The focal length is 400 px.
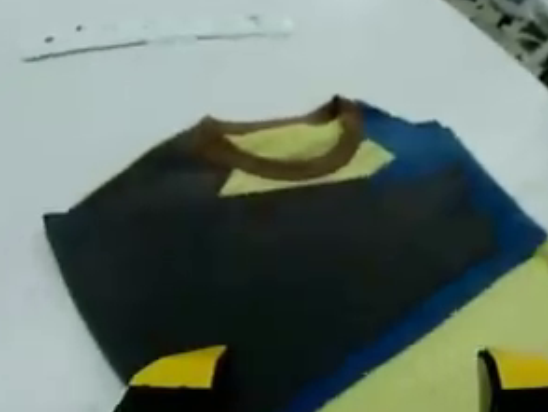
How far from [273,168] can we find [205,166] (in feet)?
0.156

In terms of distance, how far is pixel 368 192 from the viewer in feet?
0.927

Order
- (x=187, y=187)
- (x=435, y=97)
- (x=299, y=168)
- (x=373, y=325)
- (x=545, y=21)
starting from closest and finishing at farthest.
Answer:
(x=373, y=325) < (x=187, y=187) < (x=299, y=168) < (x=435, y=97) < (x=545, y=21)

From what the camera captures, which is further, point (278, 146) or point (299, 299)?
point (278, 146)

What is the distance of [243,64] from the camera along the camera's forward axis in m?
0.356

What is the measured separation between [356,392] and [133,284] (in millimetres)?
133

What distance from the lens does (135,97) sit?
29.7 centimetres

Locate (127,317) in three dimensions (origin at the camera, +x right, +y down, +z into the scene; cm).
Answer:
(-7.8, 5.7, 19.1)

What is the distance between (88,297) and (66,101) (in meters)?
0.169

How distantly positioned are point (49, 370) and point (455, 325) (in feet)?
0.799

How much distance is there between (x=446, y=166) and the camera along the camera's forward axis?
32.8cm

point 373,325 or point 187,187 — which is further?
point 187,187

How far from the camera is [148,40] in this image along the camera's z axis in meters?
0.349

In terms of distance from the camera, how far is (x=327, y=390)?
0.190 m

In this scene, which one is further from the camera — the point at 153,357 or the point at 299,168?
the point at 299,168

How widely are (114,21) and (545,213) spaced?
0.483 metres

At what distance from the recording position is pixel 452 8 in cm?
66.0

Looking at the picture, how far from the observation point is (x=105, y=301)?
194 millimetres

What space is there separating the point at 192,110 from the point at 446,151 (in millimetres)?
229

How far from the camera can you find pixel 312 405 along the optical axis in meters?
0.184

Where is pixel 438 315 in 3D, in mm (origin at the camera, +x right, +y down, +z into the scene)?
(103, 72, 231)

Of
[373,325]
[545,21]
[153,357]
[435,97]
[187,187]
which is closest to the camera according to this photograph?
[153,357]

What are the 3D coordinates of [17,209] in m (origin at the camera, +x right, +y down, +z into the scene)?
(-0.167, 0.005, 0.215)
